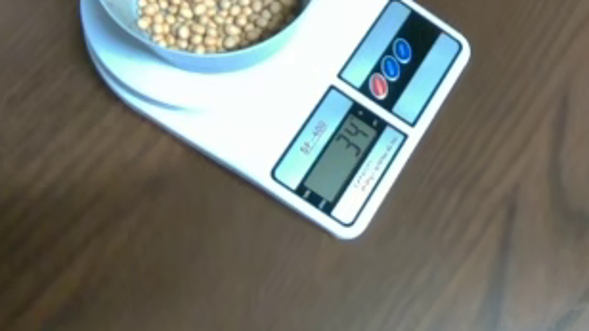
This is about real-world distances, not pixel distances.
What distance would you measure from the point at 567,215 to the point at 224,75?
8.77 inches

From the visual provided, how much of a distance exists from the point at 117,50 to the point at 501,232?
0.25 metres

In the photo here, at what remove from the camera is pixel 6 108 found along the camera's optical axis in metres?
0.39

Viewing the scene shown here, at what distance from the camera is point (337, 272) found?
1.179 ft

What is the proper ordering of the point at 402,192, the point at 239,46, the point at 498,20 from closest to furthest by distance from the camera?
1. the point at 239,46
2. the point at 402,192
3. the point at 498,20

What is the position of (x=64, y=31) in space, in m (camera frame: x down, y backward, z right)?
(-0.083, -0.407, -0.141)

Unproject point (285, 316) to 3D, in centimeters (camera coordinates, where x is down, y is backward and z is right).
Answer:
(8.5, -35.2, -0.4)

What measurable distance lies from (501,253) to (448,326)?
0.06 metres

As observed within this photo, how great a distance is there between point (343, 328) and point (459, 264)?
0.08m

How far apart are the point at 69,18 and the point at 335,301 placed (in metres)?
0.24

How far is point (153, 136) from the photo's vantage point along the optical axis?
38.5 cm

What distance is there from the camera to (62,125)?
0.39 metres

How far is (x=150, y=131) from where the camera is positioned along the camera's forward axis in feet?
1.27

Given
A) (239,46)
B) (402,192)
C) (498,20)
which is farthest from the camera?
(498,20)

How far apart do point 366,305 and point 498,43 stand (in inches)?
7.68

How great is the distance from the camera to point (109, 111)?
391 millimetres

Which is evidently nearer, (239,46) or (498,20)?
(239,46)

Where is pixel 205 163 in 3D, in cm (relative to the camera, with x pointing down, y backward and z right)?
(-0.1, -38.0, -5.1)

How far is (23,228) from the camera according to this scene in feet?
1.21

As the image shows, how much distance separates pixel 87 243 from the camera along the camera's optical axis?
36.6 centimetres

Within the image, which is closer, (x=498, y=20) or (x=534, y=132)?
(x=534, y=132)

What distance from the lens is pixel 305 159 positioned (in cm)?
35.9
